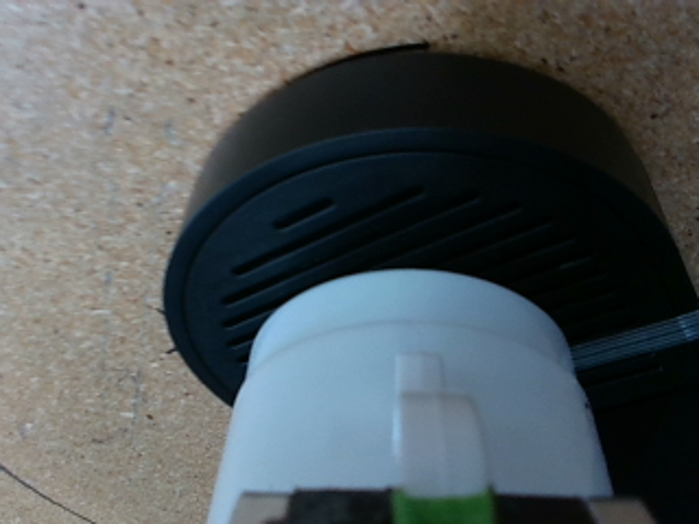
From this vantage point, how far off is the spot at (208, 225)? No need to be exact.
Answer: approximately 14cm
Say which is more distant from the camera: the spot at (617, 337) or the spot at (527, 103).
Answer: the spot at (617, 337)
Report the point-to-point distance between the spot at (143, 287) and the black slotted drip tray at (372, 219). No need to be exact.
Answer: approximately 9cm
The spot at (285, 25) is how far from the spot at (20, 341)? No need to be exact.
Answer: approximately 15cm
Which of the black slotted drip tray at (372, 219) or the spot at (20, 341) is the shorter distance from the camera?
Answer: the black slotted drip tray at (372, 219)
